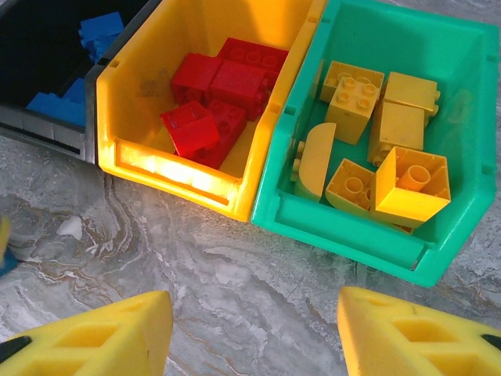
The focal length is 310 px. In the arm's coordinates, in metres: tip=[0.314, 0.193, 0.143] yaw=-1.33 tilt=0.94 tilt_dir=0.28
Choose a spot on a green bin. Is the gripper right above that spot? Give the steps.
Green bin: pixel (352, 227)
Where the gripper would land: (264, 331)
Gap right in the picture ≈ 0.057 m
Gap up in the picture ≈ 0.054 m
Picture right, in the arm's axes = (cos(yaw), sin(yaw)) = (cos(-1.33), sin(-1.33)) = (0.238, -0.971)
Picture up, in the arm's axes = (-sin(yaw), cos(yaw)) = (0.971, 0.238)
Move = gap right · picture right + gap up · picture up = 0.057 · (0.238, -0.971) + 0.054 · (0.971, 0.238) = (0.066, -0.042) m
Goal = tip + move = (0.314, 0.193) + (0.066, -0.042) = (0.380, 0.151) m
Distance to move = √(0.066² + (-0.042)²) = 0.078 m
Lined up (within 0.02 m)? 0.078 ≥ 0.02, so no
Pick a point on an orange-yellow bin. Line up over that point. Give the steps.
Orange-yellow bin: pixel (141, 157)
Where the gripper would land: (264, 331)
Gap right in the picture ≈ -0.082 m
Gap up in the picture ≈ 0.110 m
Picture right, in the arm's axes = (cos(yaw), sin(yaw)) = (cos(-1.33), sin(-1.33)) = (0.238, -0.971)
Picture up, in the arm's axes = (-sin(yaw), cos(yaw)) = (0.971, 0.238)
Move = gap right · picture right + gap up · picture up = -0.082 · (0.238, -0.971) + 0.110 · (0.971, 0.238) = (0.087, 0.106) m
Goal = tip + move = (0.314, 0.193) + (0.087, 0.106) = (0.401, 0.299) m
Distance to move = √(0.087² + 0.106²) = 0.137 m
Lined up already (within 0.02 m)? 0.137 ≥ 0.02, so no
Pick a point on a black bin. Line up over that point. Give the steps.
Black bin: pixel (47, 47)
Where the gripper would land: (264, 331)
Gap right in the picture ≈ -0.189 m
Gap up in the picture ≈ 0.235 m
Picture right, in the arm's axes = (cos(yaw), sin(yaw)) = (cos(-1.33), sin(-1.33)) = (0.238, -0.971)
Picture up, in the arm's axes = (-sin(yaw), cos(yaw)) = (0.971, 0.238)
Move = gap right · picture right + gap up · picture up = -0.189 · (0.238, -0.971) + 0.235 · (0.971, 0.238) = (0.183, 0.239) m
Goal = tip + move = (0.314, 0.193) + (0.183, 0.239) = (0.497, 0.432) m
Distance to move = √(0.183² + 0.239²) = 0.301 m
Lined up already (within 0.02 m)? 0.301 ≥ 0.02, so no
